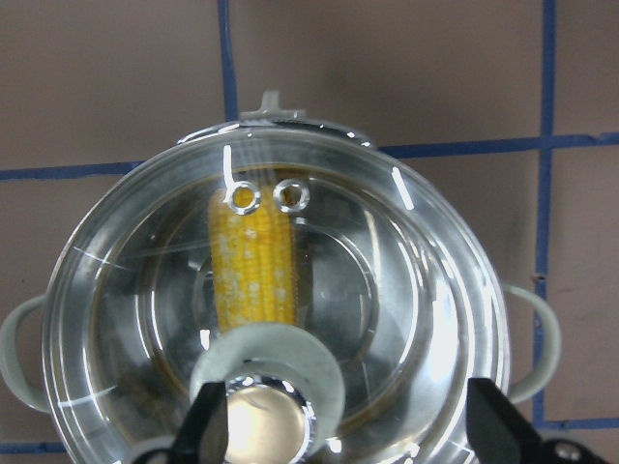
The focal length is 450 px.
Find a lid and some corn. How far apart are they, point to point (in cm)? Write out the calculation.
Lid: at (263, 221), depth ≈ 25.9 cm
Corn: at (254, 277), depth ≈ 26.3 cm
Difference across the image ≈ 3.3 cm
Depth difference = 26.3 - 25.9 = 0.4 cm
Straight-line distance = √(difference across the image² + depth difference²) = √(3.3² + 0.4²) = 3.3 cm
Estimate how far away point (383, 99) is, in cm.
34.4
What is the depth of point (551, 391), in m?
0.377
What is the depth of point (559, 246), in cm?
35.8
